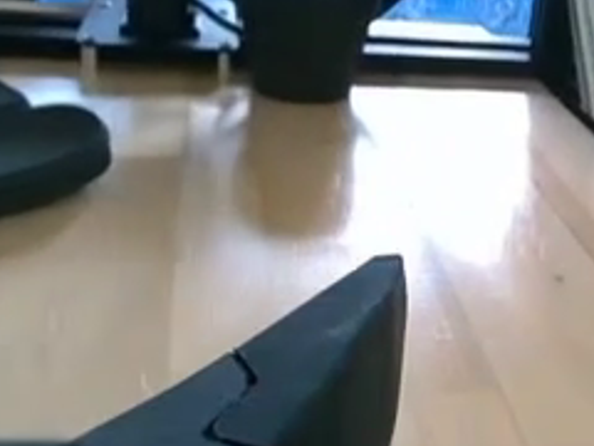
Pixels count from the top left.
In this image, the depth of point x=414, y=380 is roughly 14.4 inches.
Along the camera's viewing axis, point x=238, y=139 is 23.4 inches out.
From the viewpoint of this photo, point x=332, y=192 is 20.8 inches away.
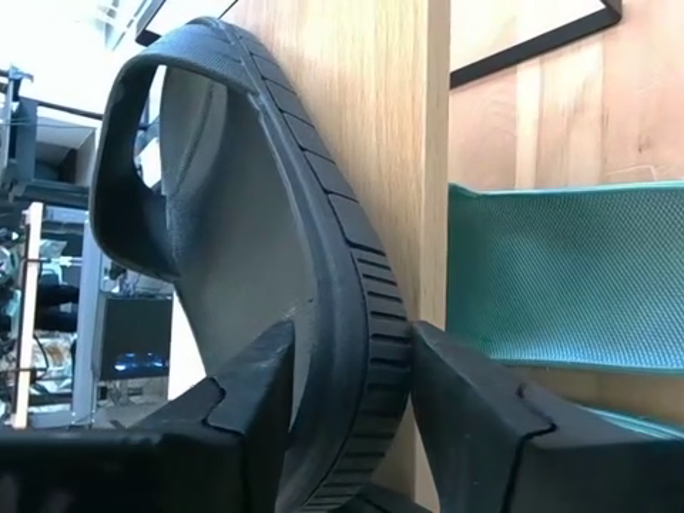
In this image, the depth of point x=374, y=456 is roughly 4.0 inches.
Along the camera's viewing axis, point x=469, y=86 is 12.1 inches out.
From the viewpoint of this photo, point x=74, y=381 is 94.8 inches away.
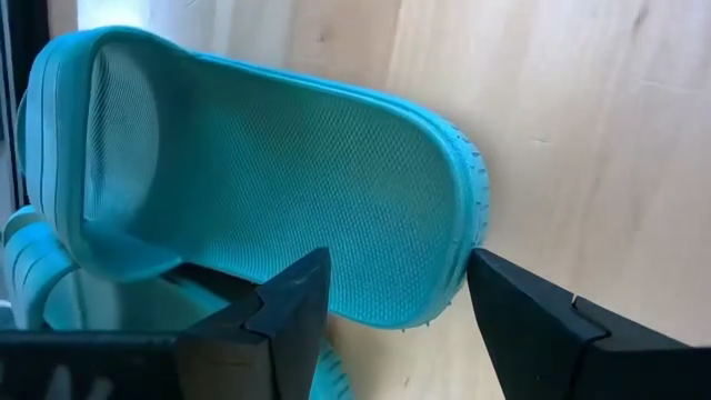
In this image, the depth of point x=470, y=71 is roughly 5.0 inches.
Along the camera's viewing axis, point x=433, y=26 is 5.1 inches out.
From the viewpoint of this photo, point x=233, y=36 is 6.6 inches away.
